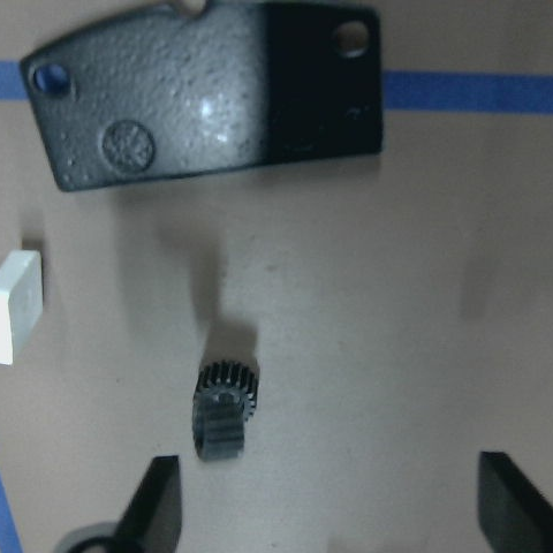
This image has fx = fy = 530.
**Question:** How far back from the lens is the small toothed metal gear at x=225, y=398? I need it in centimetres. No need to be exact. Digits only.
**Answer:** 18

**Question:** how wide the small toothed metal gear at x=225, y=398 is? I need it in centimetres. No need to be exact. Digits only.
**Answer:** 2

